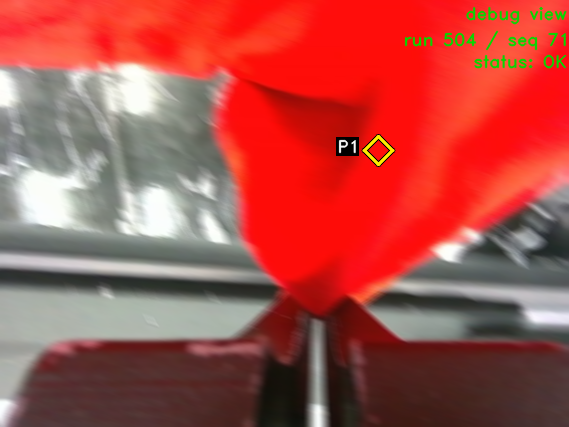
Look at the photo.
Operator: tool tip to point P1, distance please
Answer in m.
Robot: 0.054 m
